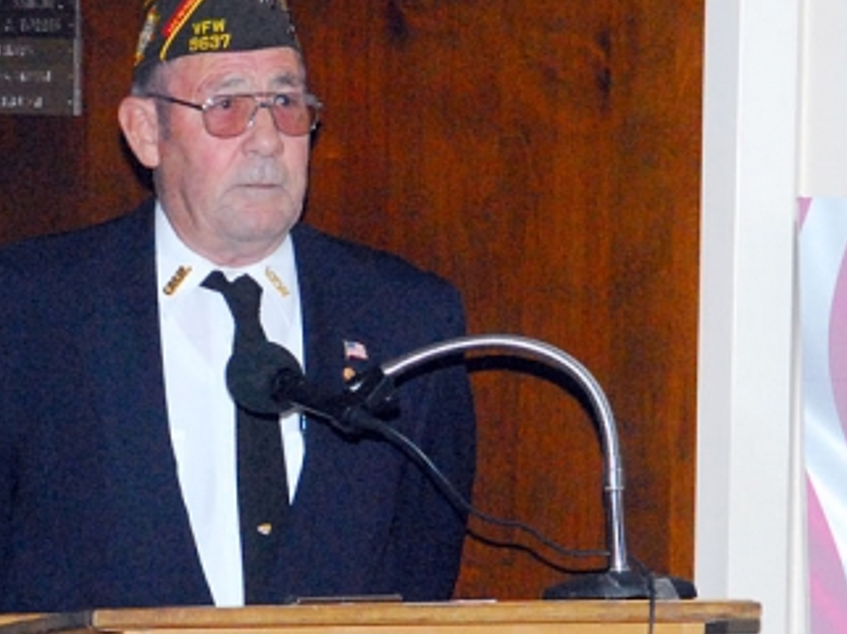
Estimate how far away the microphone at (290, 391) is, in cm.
469.0
